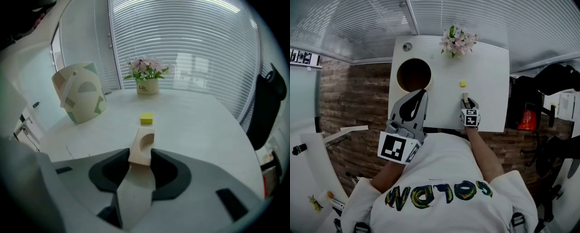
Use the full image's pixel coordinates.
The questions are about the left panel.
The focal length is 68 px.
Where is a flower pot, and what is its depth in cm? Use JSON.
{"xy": [147, 85], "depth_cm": 31.2}
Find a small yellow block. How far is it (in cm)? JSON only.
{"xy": [146, 119], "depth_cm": 16.4}
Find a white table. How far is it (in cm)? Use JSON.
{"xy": [199, 122], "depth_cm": 15.1}
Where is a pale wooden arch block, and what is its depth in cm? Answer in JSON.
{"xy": [144, 138], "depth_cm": 12.1}
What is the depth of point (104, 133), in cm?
15.7
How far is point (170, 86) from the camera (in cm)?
39.6
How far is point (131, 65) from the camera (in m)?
0.262
